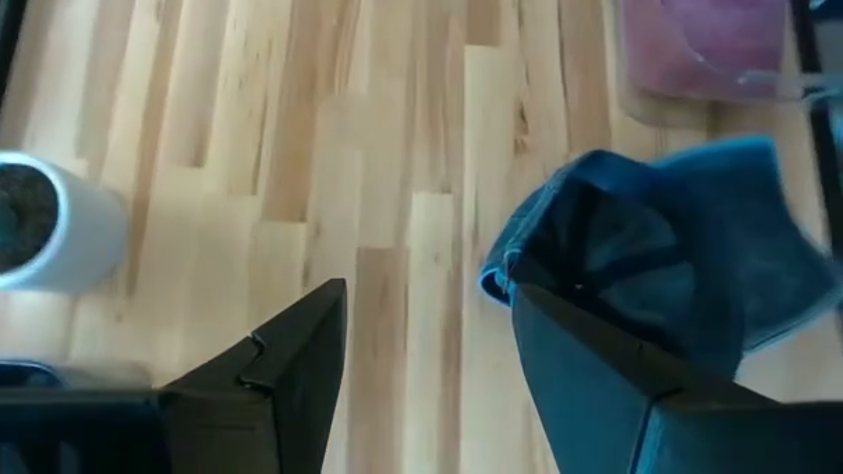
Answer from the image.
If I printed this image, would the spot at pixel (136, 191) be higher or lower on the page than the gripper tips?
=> Higher
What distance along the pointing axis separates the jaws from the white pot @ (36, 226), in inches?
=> 7.3 inches
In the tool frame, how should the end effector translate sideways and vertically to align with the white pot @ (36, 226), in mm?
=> Left 256 millimeters / down 47 millimeters
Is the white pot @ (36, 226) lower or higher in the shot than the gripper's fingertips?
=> Higher
